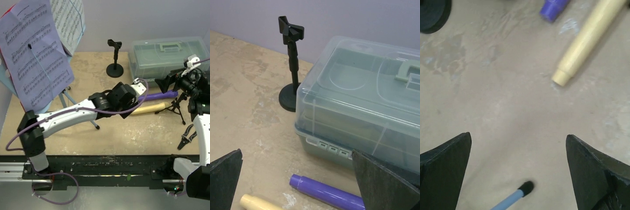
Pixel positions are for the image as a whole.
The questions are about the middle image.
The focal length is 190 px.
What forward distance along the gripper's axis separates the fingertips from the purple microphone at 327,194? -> 7.6 centimeters
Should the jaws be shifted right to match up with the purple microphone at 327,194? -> yes
